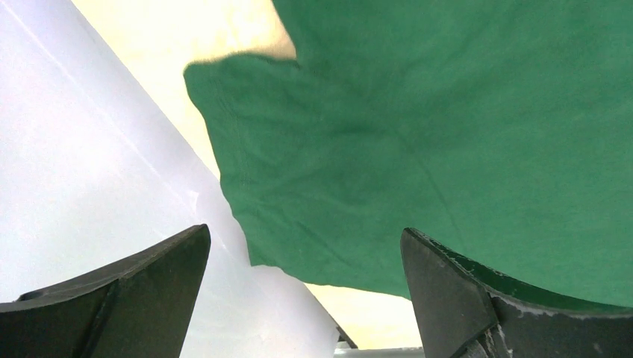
The remaining forward travel before the fingers are even with the garment @ <440, 123> is 0.049 metres.
Centering the tool tip on the garment @ <440, 123> calls for a sideways translation of 0.068 metres right.
